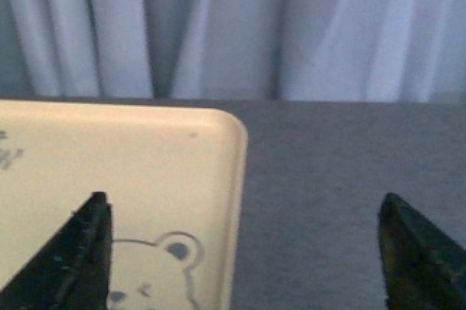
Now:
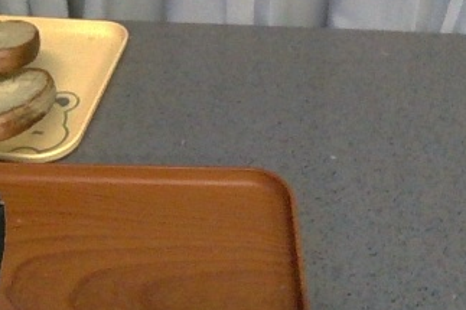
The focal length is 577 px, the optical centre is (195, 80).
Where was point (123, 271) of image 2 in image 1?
out of view
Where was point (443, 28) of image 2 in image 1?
out of view
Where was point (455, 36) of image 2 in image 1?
out of view
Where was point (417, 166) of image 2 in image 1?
out of view
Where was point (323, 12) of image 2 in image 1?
out of view
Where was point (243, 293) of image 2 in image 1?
out of view
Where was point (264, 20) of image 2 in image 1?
[414, 95]
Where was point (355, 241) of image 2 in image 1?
out of view
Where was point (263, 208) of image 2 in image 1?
out of view
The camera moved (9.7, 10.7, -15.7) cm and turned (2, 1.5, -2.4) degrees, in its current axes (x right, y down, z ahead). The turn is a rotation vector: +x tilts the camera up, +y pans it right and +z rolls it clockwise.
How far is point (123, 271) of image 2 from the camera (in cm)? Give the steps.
In image 1: out of view, so can't triangulate
Estimated depth ~ 37.7 cm
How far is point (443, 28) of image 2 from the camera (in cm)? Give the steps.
In image 1: out of view, so can't triangulate
Estimated depth ~ 62.7 cm
